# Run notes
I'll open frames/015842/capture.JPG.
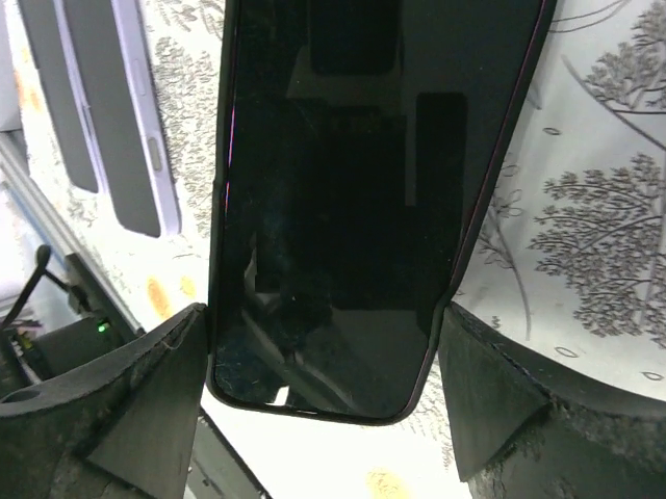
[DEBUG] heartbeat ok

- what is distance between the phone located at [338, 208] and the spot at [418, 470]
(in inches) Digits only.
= 5.2
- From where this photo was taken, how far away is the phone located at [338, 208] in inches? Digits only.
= 5.0
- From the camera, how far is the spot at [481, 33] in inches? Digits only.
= 4.4
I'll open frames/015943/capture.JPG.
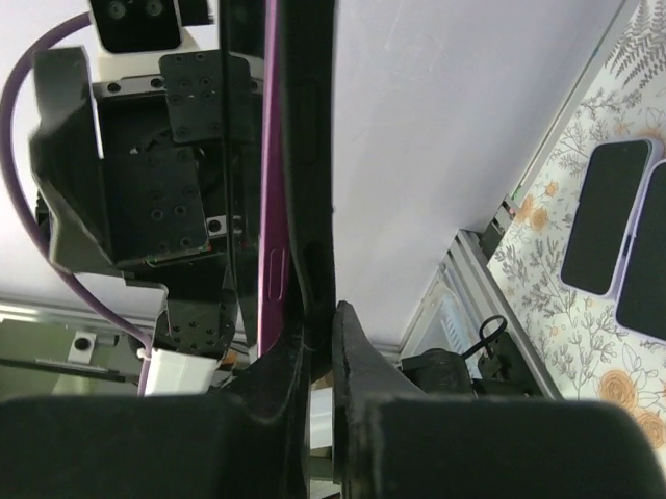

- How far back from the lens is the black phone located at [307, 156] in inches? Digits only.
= 3.9
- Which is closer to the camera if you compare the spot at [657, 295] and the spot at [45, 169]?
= spot at [45, 169]
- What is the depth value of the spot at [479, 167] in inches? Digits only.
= 26.4
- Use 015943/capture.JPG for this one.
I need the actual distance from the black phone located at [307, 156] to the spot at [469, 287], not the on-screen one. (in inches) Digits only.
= 24.1
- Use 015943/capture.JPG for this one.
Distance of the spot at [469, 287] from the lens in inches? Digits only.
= 26.4
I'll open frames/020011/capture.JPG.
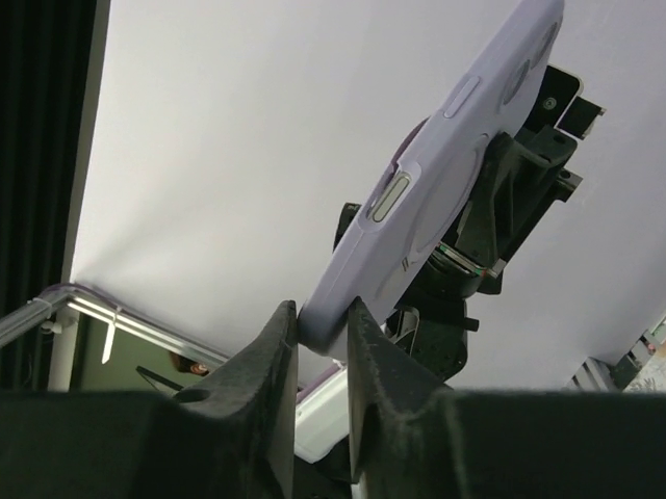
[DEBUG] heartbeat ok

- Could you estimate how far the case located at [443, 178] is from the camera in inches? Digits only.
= 6.1
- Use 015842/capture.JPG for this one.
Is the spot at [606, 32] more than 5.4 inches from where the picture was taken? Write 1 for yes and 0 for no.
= 0
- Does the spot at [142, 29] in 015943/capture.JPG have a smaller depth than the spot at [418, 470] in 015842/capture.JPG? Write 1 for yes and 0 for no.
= 0
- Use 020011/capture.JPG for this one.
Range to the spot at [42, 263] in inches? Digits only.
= 98.4
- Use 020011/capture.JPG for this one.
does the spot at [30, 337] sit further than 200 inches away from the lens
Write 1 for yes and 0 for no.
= 0
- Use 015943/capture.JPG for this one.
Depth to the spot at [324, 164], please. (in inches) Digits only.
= 4.0
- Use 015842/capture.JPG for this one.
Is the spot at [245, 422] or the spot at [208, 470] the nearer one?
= spot at [245, 422]
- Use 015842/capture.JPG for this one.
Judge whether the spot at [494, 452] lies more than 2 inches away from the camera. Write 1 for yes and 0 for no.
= 1
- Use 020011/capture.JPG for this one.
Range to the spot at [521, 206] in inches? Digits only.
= 9.9
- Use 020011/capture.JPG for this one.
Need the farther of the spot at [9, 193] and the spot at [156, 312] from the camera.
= spot at [9, 193]
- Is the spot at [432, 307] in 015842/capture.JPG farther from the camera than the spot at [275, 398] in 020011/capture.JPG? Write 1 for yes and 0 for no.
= 1
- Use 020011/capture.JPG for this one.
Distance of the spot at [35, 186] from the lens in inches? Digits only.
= 86.6
